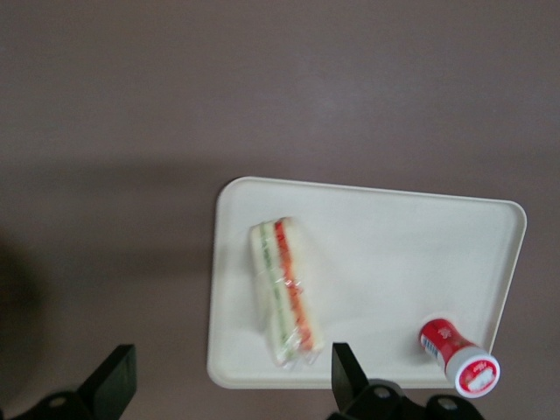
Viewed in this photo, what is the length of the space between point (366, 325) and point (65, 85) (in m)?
0.430

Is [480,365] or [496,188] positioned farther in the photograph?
[496,188]

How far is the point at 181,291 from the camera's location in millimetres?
394

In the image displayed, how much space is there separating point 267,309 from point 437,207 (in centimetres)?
23.4

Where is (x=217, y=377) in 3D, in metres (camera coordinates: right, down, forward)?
(-0.080, 0.201, 0.416)

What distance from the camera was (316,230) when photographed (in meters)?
0.394

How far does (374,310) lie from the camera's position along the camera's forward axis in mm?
429

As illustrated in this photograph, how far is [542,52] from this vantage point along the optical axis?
0.379 metres

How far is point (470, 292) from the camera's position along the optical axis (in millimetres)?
441

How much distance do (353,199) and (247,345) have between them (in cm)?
21.9

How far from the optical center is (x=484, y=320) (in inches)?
17.90

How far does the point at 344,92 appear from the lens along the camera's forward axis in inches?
14.30

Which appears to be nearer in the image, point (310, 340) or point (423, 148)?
point (310, 340)

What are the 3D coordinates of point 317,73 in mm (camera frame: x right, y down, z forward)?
(37, -147, 356)

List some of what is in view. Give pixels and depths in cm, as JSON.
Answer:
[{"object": "tray", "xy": [394, 254], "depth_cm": 41.4}, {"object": "sandwich", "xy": [284, 290], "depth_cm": 33.9}]

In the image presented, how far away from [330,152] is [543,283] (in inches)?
13.63

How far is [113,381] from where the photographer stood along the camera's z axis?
119 mm
